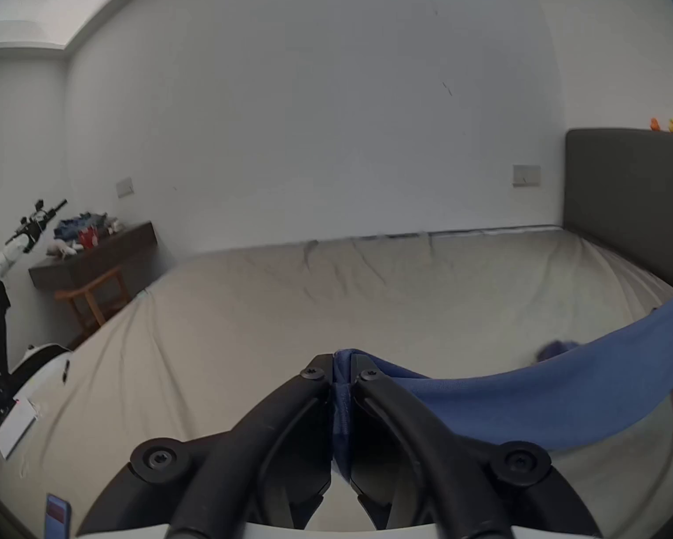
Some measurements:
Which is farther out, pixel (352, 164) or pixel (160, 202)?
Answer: pixel (160, 202)
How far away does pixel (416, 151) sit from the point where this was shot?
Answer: about 933 mm
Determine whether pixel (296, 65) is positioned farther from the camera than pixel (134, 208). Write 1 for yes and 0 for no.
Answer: 0
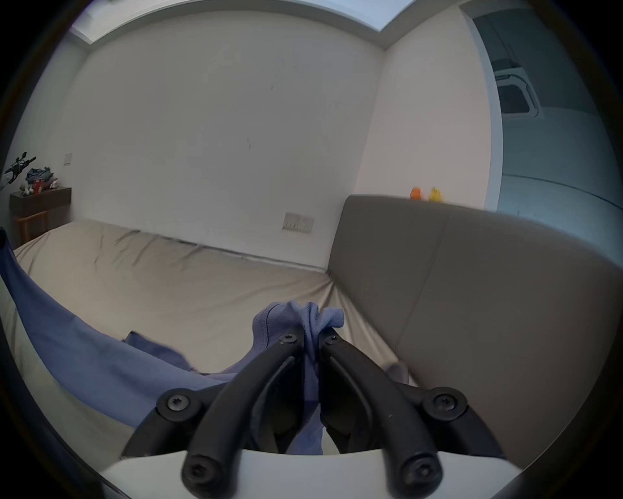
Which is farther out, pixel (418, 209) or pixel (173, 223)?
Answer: pixel (173, 223)
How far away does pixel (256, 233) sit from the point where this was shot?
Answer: about 1059 mm
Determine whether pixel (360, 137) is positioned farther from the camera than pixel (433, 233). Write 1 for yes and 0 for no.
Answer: 1
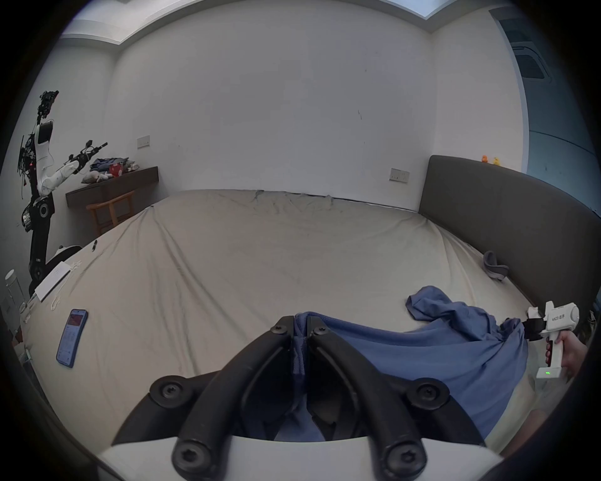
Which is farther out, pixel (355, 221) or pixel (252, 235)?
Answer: pixel (355, 221)
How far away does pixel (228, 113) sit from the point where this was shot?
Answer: about 1000 mm
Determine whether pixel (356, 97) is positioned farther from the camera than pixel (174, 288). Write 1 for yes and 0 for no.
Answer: 1
